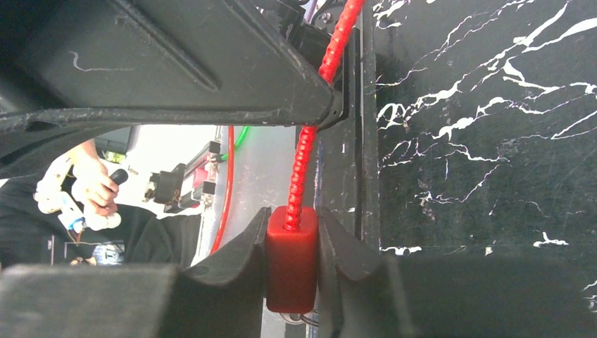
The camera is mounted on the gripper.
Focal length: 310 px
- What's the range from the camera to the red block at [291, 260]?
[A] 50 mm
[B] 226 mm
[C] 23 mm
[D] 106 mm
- D
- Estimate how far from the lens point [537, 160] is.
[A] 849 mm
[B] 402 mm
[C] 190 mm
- C
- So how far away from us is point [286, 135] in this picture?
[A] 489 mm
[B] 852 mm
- A
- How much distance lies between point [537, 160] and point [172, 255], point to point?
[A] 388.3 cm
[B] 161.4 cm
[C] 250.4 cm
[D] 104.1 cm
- D
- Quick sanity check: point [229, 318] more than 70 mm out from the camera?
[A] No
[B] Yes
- A
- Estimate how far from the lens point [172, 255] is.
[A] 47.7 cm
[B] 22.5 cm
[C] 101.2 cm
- C
